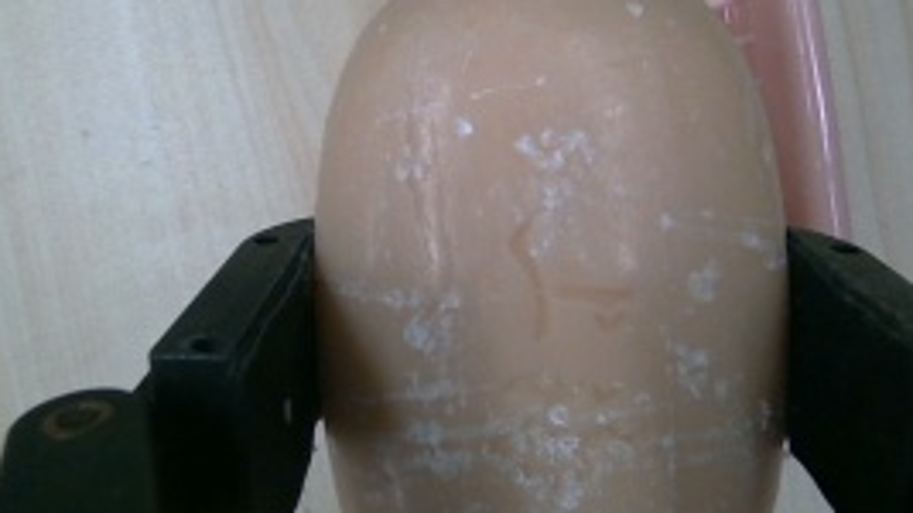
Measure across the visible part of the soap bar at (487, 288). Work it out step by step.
Real span ~ 5.1 cm
Edge pixels: (319, 288), (784, 288)
Span in the image = 784 - 319 = 465 px
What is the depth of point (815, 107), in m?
0.15
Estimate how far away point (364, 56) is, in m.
0.08
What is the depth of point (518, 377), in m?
0.07
